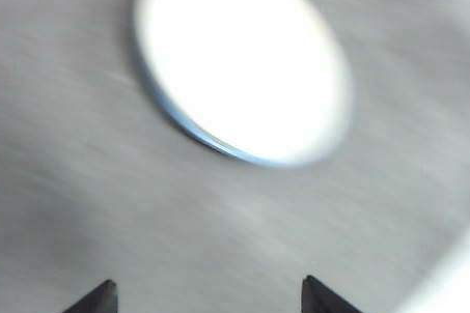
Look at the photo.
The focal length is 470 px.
(1) How far must the fingertips go to be at the white plate at <239, 53>? I need it in mm.
Solution: 359
